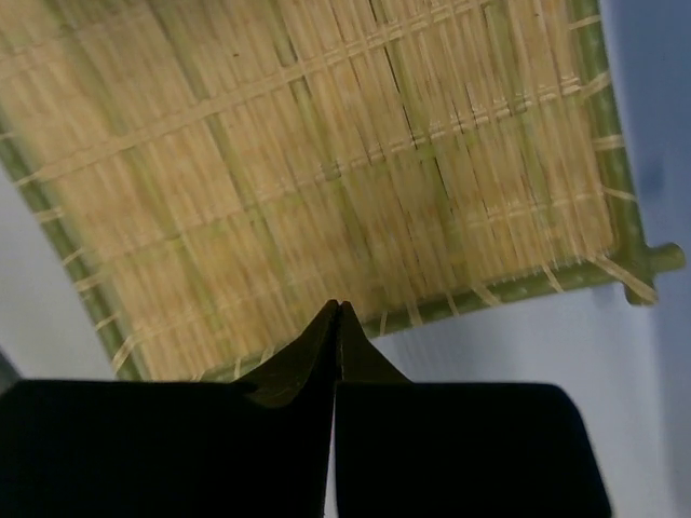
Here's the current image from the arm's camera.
Need depth of the spot at x=186, y=78 from the camera.
a. 0.241 m b. 0.092 m c. 0.391 m d. 0.149 m
d. 0.149 m

Depth to the spot at x=362, y=276, please.
a. 0.121 m b. 0.241 m c. 0.171 m
c. 0.171 m

Tell me the distance from the viewpoint to the spot at x=175, y=48.
a. 0.146 m b. 0.067 m c. 0.099 m
a. 0.146 m

I want to know how far the spot at x=266, y=51 is from the camera.
a. 1.430 m b. 0.311 m c. 0.145 m d. 0.667 m
c. 0.145 m

For my depth test, please say which of the spot at x=387, y=67 and the spot at x=167, y=318 is the farther object.
a. the spot at x=387, y=67 b. the spot at x=167, y=318
b. the spot at x=167, y=318

Distance from the spot at x=266, y=51 to the spot at x=387, y=67?
a. 0.023 m b. 0.012 m c. 0.042 m d. 0.006 m
c. 0.042 m

Find the distance between the spot at x=502, y=232 and the camera.
a. 0.347 m b. 0.159 m
b. 0.159 m

how far the spot at x=175, y=48 from the spot at x=362, y=276
a. 0.210 m b. 0.107 m
b. 0.107 m

